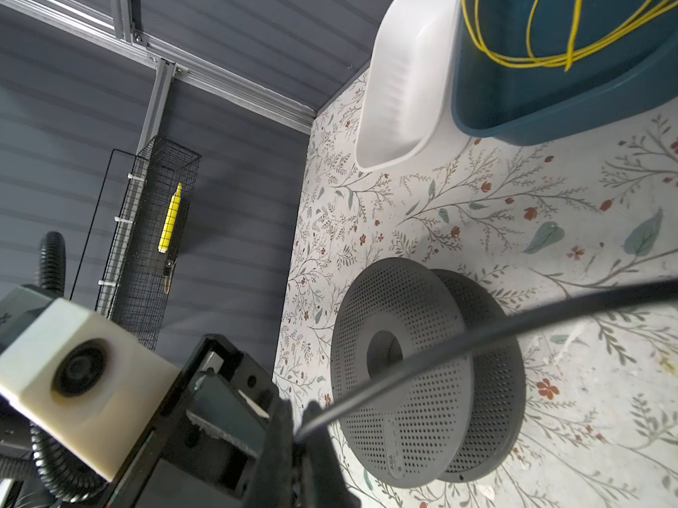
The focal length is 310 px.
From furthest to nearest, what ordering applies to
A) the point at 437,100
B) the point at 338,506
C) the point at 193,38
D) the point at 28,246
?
1. the point at 193,38
2. the point at 28,246
3. the point at 437,100
4. the point at 338,506

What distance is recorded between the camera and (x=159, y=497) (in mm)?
118

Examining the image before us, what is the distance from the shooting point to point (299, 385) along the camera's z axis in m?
0.606

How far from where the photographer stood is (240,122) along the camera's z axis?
762 mm

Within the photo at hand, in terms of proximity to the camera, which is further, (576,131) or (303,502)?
(576,131)

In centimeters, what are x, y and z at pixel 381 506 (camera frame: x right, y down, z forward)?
(4.7, 27.5, 38.4)

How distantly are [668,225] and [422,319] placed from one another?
0.554 ft

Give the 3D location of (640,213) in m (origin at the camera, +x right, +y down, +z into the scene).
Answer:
(0.206, -0.027, 0.244)

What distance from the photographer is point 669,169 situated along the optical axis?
0.236m

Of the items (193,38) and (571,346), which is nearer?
(571,346)

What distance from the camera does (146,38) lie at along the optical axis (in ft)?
2.048

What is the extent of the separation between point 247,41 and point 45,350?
71.1cm

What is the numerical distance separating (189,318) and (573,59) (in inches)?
28.61

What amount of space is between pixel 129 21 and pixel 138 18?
0.028 meters

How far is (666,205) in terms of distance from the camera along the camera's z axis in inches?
9.24

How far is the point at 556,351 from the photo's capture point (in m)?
0.270

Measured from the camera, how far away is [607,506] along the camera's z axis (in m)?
0.232

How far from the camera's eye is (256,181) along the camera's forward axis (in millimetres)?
777

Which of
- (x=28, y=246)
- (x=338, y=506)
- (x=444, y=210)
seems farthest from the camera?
(x=28, y=246)

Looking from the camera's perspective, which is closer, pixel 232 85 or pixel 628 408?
pixel 628 408

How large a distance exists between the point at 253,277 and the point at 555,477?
2.080ft

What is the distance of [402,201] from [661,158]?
0.251 m

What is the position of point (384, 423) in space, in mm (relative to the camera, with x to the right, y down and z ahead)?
(40, 151, 312)
